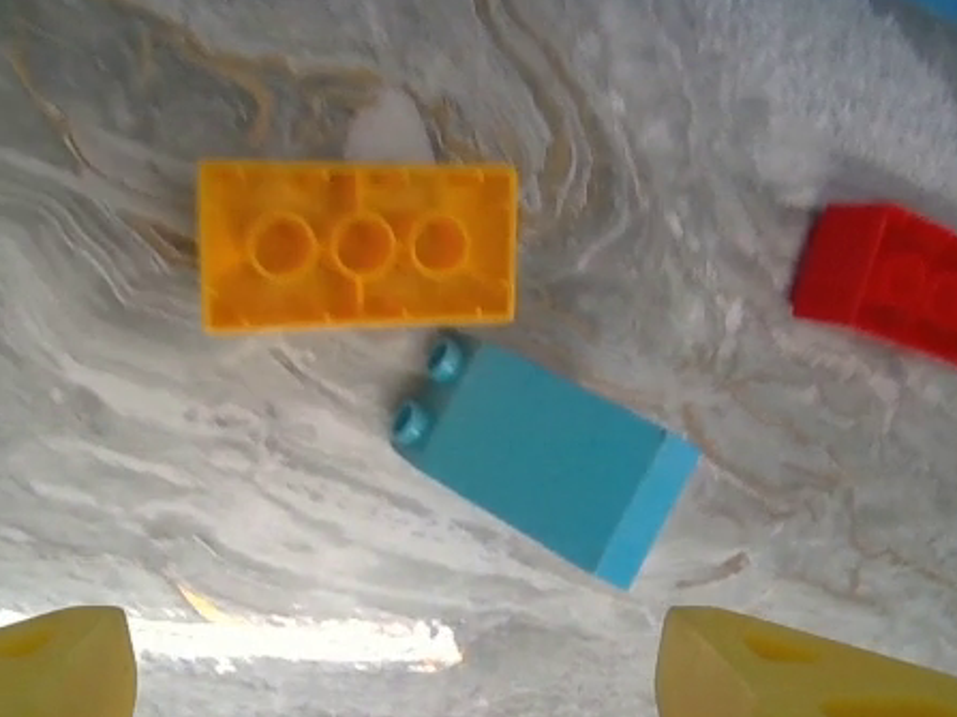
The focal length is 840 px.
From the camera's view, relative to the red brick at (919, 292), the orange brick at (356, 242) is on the left.
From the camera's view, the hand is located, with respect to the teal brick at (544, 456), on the left.
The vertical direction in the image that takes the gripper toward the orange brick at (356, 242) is up.
